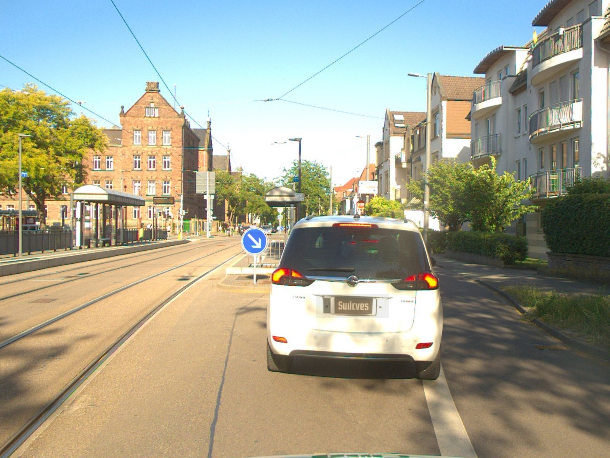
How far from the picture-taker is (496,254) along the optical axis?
23.9 meters

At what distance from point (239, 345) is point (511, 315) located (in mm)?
5730

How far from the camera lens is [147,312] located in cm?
1111

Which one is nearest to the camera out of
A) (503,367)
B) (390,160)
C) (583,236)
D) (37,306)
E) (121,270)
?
(503,367)

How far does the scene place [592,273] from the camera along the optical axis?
1635cm

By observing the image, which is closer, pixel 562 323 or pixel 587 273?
pixel 562 323

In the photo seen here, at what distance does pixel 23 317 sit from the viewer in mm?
10420

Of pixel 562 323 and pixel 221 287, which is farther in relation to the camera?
pixel 221 287

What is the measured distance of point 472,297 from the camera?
45.9ft

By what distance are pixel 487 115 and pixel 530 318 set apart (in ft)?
94.3

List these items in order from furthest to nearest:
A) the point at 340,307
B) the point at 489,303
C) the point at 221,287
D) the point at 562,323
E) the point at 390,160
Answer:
1. the point at 390,160
2. the point at 221,287
3. the point at 489,303
4. the point at 562,323
5. the point at 340,307

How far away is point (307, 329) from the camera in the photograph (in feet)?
19.2

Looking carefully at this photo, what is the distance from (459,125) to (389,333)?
1818 inches

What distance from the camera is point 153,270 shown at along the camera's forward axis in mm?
21041

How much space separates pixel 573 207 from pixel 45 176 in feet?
152

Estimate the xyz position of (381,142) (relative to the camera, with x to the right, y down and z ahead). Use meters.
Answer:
(9.37, -10.06, 74.65)

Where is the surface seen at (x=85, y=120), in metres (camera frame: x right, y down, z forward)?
(-19.87, -9.32, 56.40)

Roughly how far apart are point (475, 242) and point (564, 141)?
6222 mm

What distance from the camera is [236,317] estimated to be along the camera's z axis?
1051 cm

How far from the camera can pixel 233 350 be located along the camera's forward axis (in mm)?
7625

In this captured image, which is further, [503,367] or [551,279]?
[551,279]

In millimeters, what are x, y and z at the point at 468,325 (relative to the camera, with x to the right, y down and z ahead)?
(2688, 1514, 10024)

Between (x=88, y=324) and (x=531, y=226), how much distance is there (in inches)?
1012
